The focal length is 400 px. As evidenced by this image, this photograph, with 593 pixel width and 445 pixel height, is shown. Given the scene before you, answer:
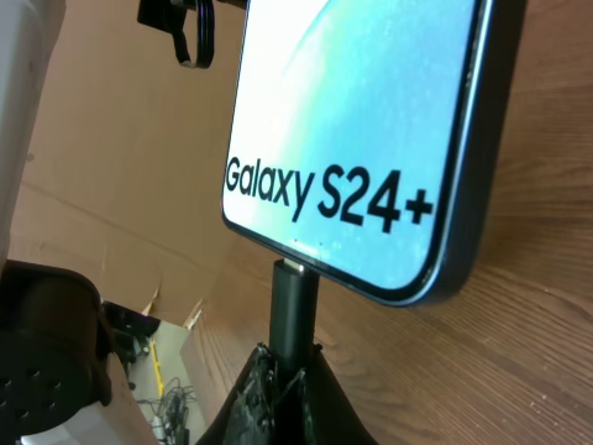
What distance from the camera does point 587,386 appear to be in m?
0.298

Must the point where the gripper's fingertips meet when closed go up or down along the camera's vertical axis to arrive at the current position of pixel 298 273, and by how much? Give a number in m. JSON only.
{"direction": "up", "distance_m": 0.024}

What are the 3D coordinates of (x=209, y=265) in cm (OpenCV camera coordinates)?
(-19.9, 9.7, 91.9)

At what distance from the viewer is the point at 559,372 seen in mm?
316

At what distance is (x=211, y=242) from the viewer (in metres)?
0.911

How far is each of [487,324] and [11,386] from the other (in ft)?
1.227

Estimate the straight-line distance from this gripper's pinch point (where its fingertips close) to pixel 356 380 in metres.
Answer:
0.416

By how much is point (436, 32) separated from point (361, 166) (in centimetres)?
2.4

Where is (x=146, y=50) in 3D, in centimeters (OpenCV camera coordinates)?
(-28.5, -32.7, 75.6)

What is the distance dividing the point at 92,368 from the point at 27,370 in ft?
0.105

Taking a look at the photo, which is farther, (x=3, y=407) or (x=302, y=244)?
(x=3, y=407)

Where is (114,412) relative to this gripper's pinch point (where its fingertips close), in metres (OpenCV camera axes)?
(-0.119, 0.089, 0.166)

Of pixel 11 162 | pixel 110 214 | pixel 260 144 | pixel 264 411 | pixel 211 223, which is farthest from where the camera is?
pixel 211 223

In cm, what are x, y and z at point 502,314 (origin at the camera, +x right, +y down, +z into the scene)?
(19.2, 8.6, 37.2)

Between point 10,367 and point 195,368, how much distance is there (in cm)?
64.0

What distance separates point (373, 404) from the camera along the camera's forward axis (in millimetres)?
441

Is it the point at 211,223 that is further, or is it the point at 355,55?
the point at 211,223

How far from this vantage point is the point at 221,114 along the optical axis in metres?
0.855

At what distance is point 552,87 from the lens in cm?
43.8

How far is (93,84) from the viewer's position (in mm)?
732

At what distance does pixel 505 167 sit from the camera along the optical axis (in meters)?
0.441

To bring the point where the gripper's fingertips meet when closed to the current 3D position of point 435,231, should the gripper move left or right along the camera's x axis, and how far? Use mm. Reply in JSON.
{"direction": "right", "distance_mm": 20}

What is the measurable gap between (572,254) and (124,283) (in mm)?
773

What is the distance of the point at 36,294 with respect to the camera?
247 mm

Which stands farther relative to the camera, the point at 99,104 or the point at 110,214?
the point at 110,214

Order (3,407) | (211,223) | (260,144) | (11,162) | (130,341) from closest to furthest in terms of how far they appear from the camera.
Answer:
(260,144)
(11,162)
(3,407)
(211,223)
(130,341)

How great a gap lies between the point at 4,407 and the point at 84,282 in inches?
3.49
